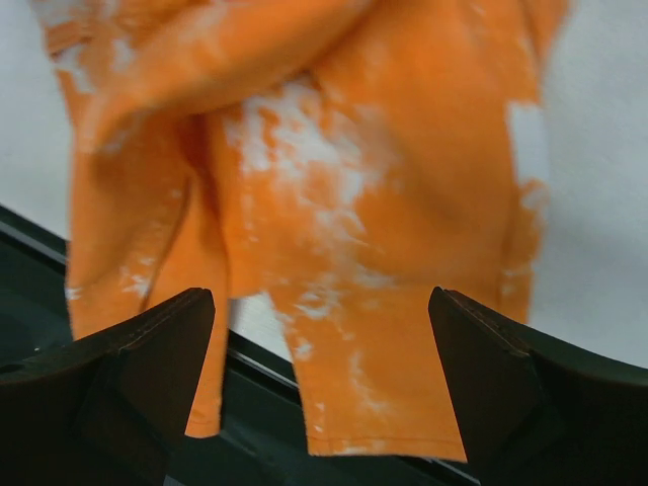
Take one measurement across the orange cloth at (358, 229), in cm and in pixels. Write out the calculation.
Physical span ≈ 24.9 cm
Edge pixels: (72, 229), (541, 229)
Span in the image = 541 - 72 = 469 px
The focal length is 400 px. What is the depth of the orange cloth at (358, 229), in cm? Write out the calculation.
Distance from the camera = focal length * physical span / span in the image = 400 * 24.9 / 469 = 21.2 cm
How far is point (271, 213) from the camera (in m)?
0.227
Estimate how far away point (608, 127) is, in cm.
20.0
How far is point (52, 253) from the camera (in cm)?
30.3
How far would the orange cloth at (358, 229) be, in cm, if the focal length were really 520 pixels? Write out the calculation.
Distance from the camera = focal length * physical span / span in the image = 520 * 24.9 / 469 = 27.6 cm
